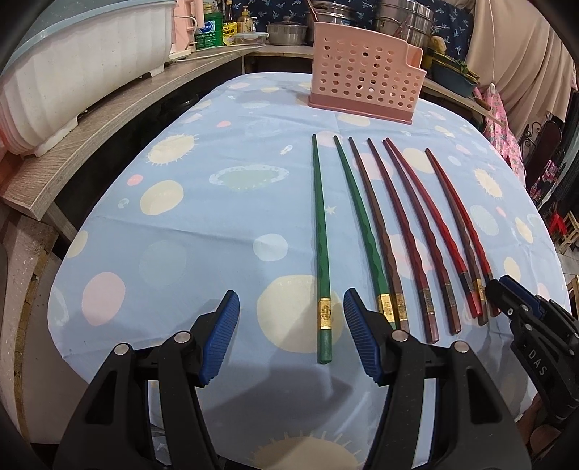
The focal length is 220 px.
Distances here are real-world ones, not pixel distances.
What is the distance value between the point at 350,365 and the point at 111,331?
161 mm

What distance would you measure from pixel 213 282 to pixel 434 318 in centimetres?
15.4

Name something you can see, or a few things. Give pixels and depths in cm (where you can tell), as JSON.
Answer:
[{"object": "white dish rack", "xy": [72, 72]}, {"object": "wooden shelf", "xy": [108, 127]}, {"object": "pink perforated utensil holder", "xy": [365, 76], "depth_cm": 25.8}]

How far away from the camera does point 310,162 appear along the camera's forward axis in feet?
0.715

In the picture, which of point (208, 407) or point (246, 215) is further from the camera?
point (246, 215)

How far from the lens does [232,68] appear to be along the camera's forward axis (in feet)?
1.848

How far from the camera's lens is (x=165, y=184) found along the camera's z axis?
194mm

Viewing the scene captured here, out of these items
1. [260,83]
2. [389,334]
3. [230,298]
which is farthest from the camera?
[260,83]

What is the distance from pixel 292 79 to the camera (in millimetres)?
422

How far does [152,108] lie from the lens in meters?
0.488

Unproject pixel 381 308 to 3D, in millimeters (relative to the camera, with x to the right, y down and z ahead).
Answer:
(58, 47, 128)

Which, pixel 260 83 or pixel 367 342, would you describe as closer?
pixel 367 342

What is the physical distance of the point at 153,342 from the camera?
10.9 centimetres

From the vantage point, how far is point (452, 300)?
0.128 m

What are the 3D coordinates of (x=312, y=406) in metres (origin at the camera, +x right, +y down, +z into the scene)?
(0.012, 0.095, 0.095)

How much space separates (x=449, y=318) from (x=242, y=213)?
7.10 inches

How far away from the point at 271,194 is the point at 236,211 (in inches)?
1.35

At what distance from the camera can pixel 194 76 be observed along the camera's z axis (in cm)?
30.7
